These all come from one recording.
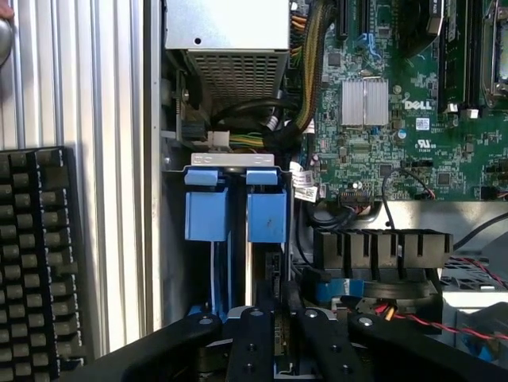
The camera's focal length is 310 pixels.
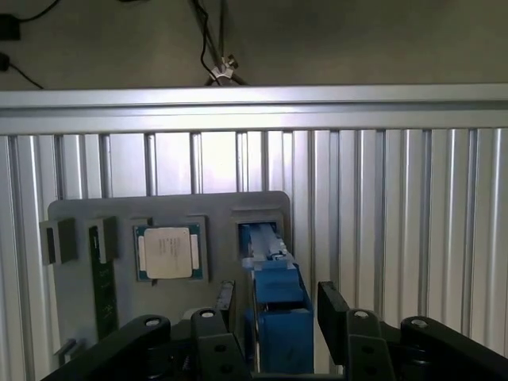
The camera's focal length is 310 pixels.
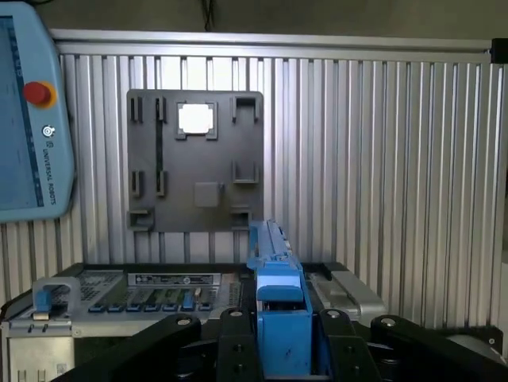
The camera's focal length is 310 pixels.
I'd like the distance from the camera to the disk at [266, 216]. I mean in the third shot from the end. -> approx. 6.7 in
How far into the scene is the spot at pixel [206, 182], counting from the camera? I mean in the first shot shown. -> approx. 6.5 in
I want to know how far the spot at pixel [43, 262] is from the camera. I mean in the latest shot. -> approx. 18.8 in
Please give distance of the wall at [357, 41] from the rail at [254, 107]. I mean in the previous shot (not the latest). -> approx. 38.5 in
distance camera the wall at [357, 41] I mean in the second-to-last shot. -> approx. 41.7 in
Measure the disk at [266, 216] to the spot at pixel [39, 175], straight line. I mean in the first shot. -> approx. 10.0 in
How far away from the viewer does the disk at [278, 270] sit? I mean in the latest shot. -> approx. 5.1 in
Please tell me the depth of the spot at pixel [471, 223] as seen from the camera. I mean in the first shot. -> approx. 12.6 in
